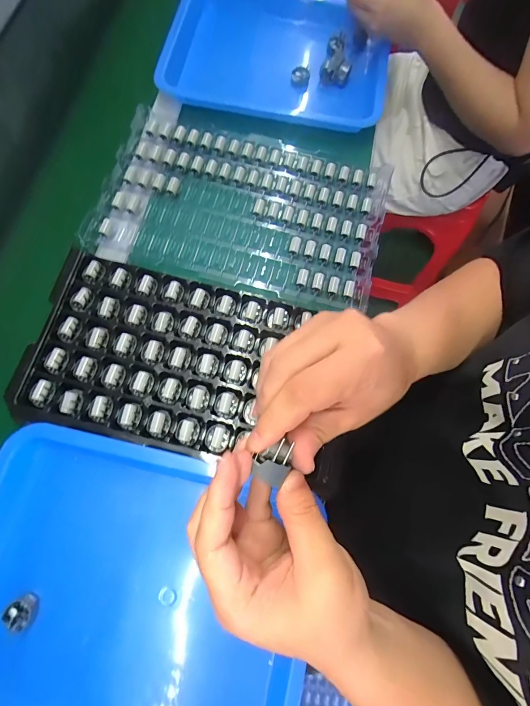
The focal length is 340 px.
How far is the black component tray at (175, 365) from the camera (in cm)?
37.9
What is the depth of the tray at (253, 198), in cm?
44.9
